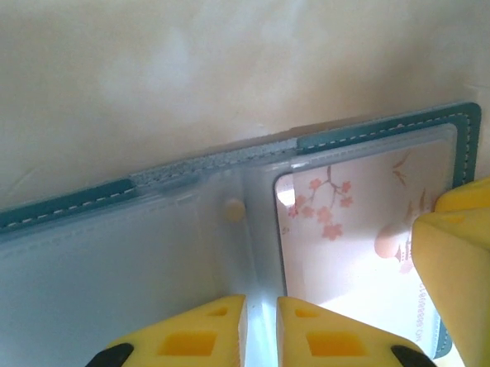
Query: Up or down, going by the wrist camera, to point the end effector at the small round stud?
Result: It has to go up to point at the small round stud.
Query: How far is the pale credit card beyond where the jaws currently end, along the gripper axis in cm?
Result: 1.0 centimetres.
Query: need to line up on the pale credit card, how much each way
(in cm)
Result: 2.6 centimetres to the right and 2.6 centimetres up, then it's aligned.
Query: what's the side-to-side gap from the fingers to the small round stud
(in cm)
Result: Something like 0.7 centimetres to the left.
